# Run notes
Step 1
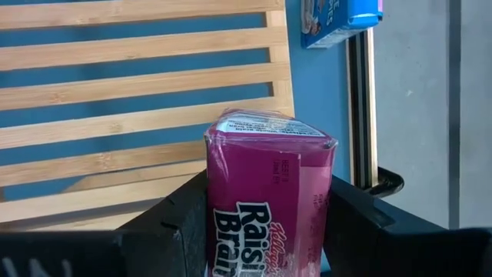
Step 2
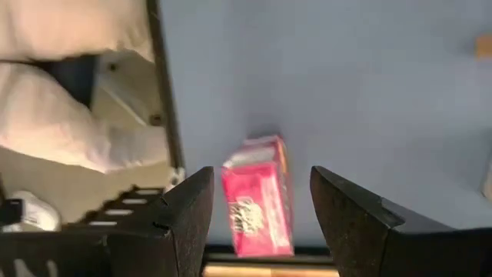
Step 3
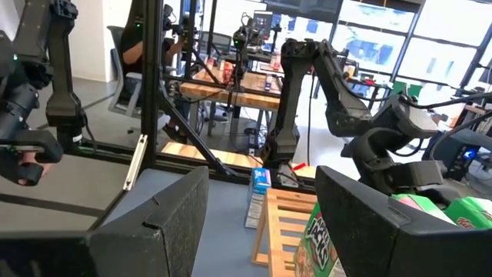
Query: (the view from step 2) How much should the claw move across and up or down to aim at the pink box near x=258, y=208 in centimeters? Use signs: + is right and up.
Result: -0.1, -5.2
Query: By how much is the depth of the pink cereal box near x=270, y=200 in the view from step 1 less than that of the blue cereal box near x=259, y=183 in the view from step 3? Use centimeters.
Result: 45.1
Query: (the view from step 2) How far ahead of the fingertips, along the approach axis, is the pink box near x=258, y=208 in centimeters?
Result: 5.0
